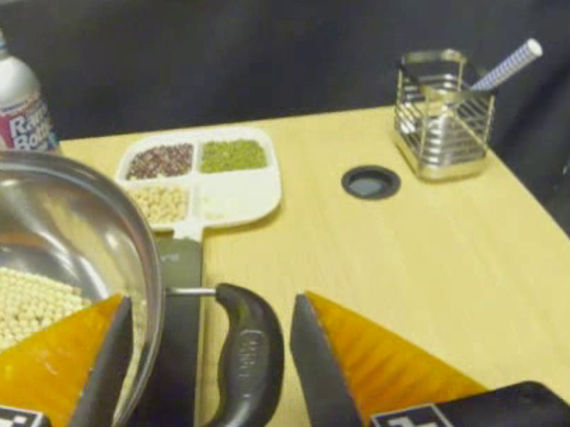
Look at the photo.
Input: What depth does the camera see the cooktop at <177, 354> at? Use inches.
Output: 9.3
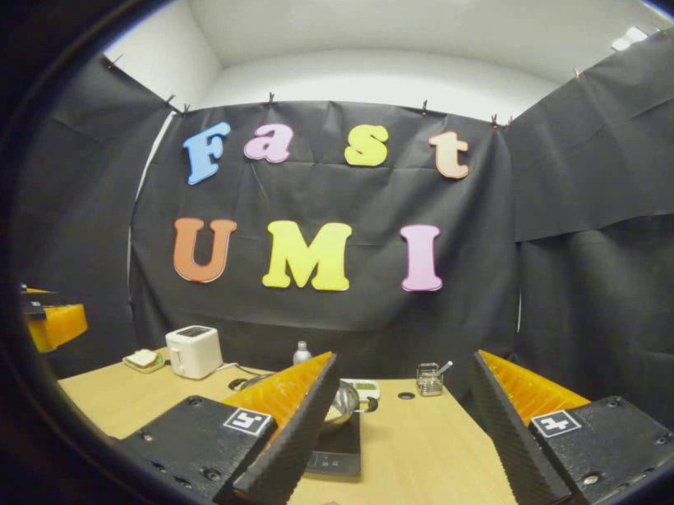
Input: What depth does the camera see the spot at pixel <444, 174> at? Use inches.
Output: 42.0
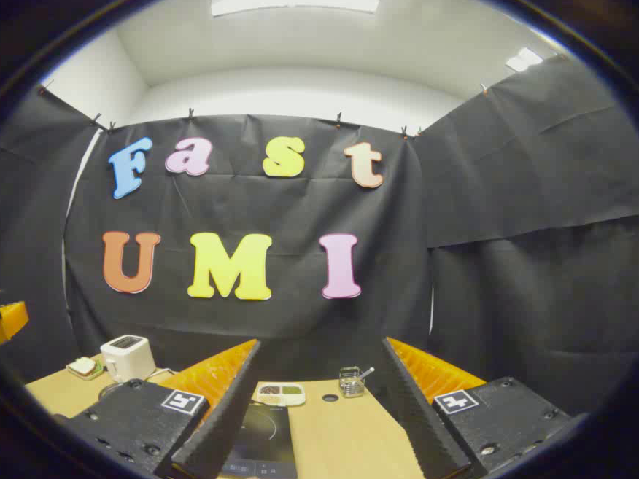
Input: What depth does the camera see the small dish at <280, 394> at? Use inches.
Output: 24.6
